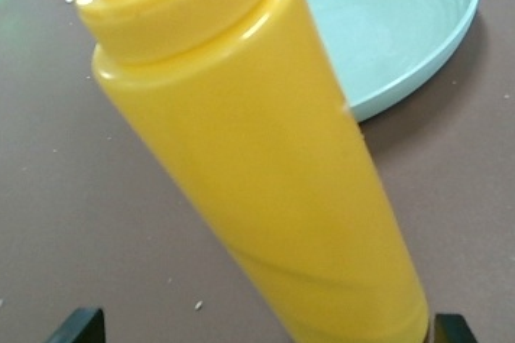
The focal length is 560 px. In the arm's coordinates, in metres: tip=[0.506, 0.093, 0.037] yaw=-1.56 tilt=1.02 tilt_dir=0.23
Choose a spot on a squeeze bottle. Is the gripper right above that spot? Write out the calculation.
Squeeze bottle: pixel (252, 148)
Where the gripper would land: (275, 324)
Offset right in the image ≈ 0.024 m (as if seen from straight overhead; perspective puts the point's pixel left of the landing spot)
Offset up in the image ≈ -0.003 m
Image right, in the arm's axes = (cos(yaw), sin(yaw)) = (cos(-1.56), sin(-1.56)) = (0.011, -1.000)
Image up, in the arm's axes = (-sin(yaw), cos(yaw)) = (1.000, 0.011)
Move = offset right × image right + offset up × image up = 0.024 × (0.011, -1.000) + (-0.003) × (1.000, 0.011) = (-0.003, -0.024) m
Target = tip + move = (0.506, 0.093) + (-0.003, -0.024) = (0.503, 0.069) m
Length of the move = √((-0.003)² + (-0.024)²) = 0.024 m
Lined up (within 0.02 m)? 0.024 ≥ 0.02, so no
